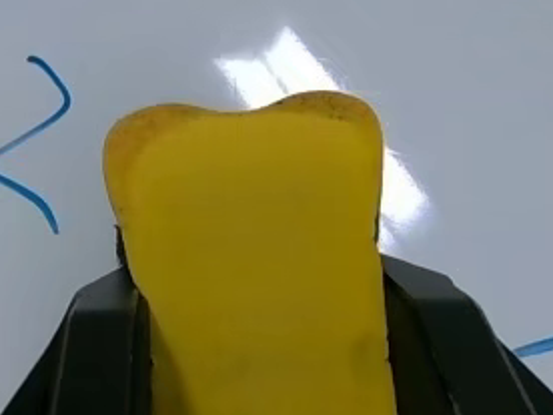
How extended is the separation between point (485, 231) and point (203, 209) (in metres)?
0.113

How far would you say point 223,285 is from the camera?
86 mm

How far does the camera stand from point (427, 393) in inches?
3.08

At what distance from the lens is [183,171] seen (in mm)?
91

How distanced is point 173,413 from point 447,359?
0.028 metres

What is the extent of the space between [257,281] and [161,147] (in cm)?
2.0

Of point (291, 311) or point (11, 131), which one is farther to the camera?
point (11, 131)

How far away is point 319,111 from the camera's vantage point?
9.6 centimetres

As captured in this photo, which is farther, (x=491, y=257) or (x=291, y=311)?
(x=491, y=257)

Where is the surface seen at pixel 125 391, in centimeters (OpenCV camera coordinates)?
(-1.4, 1.7, 7.1)

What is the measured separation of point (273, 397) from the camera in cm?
8.1

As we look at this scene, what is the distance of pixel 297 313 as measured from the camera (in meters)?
0.085

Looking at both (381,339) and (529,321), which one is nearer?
(381,339)

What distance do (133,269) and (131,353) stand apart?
0.013 meters

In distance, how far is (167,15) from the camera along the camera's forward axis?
222 mm

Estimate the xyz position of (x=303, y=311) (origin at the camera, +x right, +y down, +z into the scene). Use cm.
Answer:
(0.3, 1.1, 8.5)

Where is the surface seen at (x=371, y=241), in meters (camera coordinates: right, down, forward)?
(0.010, 0.004, 0.091)

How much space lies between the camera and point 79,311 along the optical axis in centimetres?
8.3

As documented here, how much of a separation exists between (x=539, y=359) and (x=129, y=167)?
0.119m

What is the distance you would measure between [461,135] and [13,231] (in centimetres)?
12.2

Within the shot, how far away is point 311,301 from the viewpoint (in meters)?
0.085
